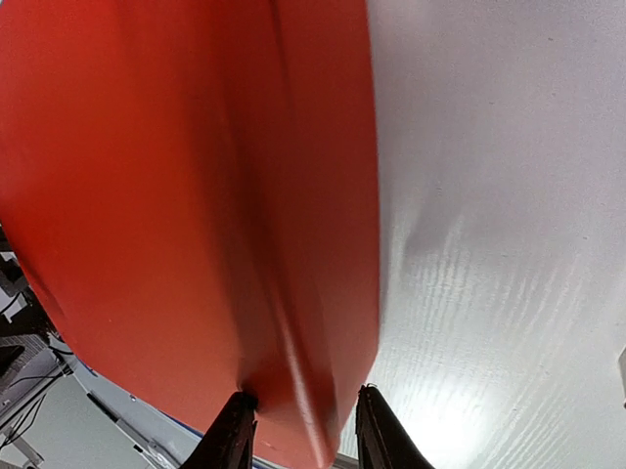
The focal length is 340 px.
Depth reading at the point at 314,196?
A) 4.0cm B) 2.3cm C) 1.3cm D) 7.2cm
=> D
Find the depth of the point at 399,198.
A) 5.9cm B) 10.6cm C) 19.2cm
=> B
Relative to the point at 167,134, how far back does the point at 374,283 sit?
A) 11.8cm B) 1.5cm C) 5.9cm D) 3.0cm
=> C
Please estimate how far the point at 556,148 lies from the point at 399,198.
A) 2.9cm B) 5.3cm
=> B
